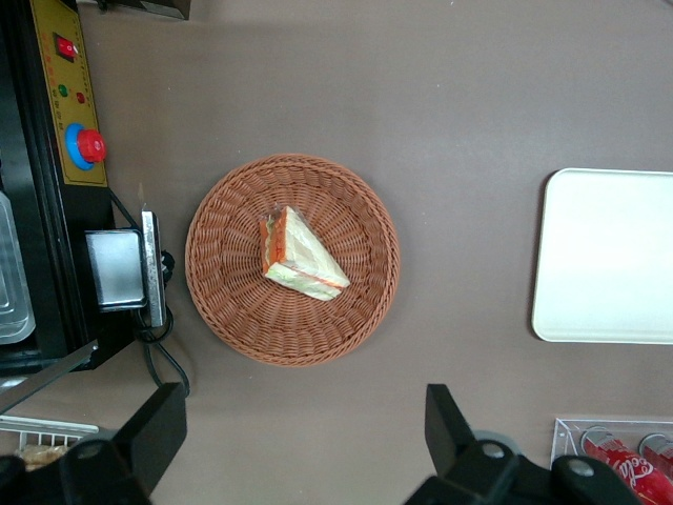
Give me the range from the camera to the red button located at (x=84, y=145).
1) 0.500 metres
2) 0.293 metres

1

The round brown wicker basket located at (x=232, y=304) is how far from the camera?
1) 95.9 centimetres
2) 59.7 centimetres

2

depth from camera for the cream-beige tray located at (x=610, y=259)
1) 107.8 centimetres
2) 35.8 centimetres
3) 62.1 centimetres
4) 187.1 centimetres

3

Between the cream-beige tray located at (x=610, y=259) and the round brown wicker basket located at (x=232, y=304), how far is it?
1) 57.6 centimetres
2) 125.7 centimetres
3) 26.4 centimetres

1

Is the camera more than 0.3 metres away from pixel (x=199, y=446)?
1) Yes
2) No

1

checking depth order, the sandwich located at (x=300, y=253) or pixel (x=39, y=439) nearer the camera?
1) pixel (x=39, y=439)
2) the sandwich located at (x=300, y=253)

2

